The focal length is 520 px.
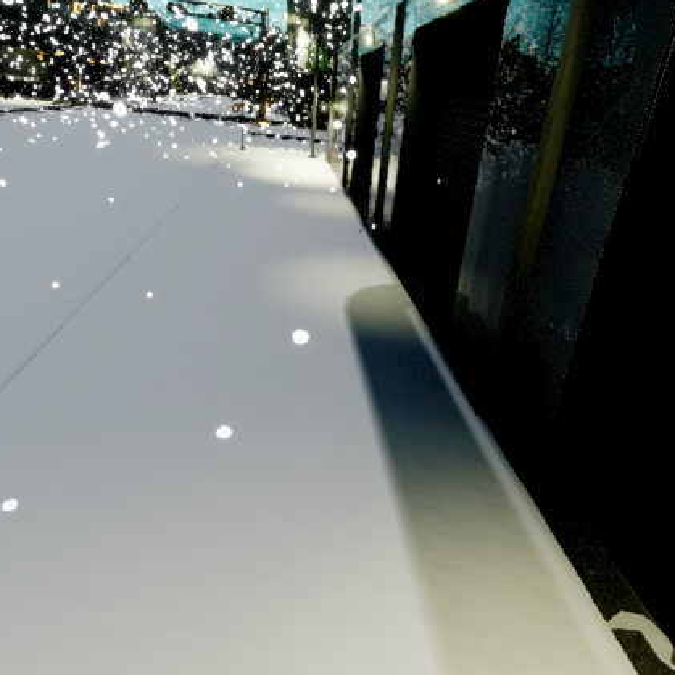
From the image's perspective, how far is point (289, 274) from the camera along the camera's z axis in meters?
9.68

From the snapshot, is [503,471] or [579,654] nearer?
[579,654]

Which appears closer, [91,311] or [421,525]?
[421,525]

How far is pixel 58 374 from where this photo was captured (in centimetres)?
582

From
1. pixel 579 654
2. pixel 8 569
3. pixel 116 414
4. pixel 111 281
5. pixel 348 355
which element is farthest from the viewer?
pixel 111 281

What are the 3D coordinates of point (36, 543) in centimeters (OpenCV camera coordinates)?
(-209, 145, 370)

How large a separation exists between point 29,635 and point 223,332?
4436mm

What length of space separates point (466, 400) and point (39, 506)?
4261mm

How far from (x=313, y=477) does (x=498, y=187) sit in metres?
3.47

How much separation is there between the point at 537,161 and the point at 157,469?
4280 mm

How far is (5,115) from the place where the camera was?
118 feet

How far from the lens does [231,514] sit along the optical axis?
13.3 feet

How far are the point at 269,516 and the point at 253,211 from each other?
38.0 feet

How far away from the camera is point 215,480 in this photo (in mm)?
4401

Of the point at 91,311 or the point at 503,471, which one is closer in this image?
the point at 503,471

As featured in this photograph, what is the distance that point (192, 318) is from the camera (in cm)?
751

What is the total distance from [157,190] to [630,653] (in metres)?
17.4

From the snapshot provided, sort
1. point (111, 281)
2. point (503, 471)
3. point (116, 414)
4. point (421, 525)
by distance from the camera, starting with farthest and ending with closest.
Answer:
point (111, 281) > point (116, 414) > point (503, 471) > point (421, 525)

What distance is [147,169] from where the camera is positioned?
2094 centimetres

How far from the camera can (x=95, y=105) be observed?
1928 inches

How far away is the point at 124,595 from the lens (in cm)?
336

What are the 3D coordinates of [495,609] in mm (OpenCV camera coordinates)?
(1077, 1856, 3374)

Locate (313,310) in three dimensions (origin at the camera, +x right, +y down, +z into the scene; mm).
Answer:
(-357, -411, 8150)
